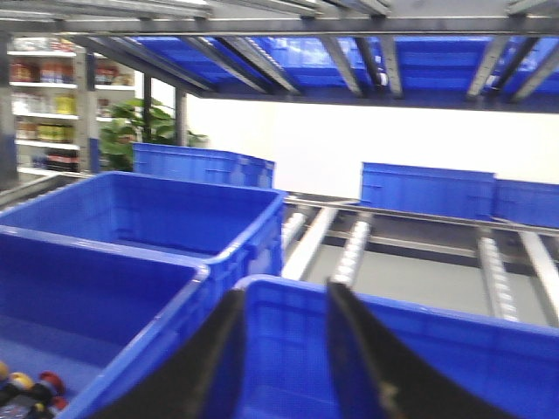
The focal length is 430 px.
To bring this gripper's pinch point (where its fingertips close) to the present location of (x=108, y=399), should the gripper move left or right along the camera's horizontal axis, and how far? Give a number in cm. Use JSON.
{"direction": "left", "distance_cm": 14.5}

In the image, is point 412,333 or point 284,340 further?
point 284,340

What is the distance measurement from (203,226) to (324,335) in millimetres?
473

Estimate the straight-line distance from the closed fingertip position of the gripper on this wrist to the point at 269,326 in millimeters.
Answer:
443

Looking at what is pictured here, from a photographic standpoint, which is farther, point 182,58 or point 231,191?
point 182,58

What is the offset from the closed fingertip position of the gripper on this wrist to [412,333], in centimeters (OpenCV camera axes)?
(14.7, 11.5, 36.1)

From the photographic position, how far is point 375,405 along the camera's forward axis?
6.6 cm

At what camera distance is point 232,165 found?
173.9 cm

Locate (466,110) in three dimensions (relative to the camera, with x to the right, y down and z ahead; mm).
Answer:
(861, -405, 1965)

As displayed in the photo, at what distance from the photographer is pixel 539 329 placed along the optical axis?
0.438 m

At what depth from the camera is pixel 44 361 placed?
619 millimetres

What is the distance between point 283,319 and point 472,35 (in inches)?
37.01

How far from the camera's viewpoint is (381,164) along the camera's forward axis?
1.490 meters

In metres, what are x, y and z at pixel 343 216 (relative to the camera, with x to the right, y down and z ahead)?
(0.182, 0.045, 1.170)

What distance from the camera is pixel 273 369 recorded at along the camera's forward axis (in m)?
0.559

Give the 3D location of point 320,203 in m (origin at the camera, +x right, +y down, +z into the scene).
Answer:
(0.124, 0.012, 1.210)

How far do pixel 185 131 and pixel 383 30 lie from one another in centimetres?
138.6

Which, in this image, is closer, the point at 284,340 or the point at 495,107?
the point at 284,340

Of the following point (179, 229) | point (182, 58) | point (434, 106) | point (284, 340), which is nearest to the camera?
point (284, 340)

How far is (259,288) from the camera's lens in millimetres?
529

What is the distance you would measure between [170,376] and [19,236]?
2.201 ft

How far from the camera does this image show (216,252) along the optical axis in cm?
93.4

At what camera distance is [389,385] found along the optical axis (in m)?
0.069

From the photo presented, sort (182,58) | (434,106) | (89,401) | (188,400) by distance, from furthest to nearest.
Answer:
1. (434,106)
2. (182,58)
3. (89,401)
4. (188,400)

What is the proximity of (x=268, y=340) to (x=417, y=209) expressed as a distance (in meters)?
1.036

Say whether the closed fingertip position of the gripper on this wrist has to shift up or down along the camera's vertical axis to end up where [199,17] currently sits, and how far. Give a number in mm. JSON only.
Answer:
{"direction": "up", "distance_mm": 533}

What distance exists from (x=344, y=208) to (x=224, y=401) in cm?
111.8
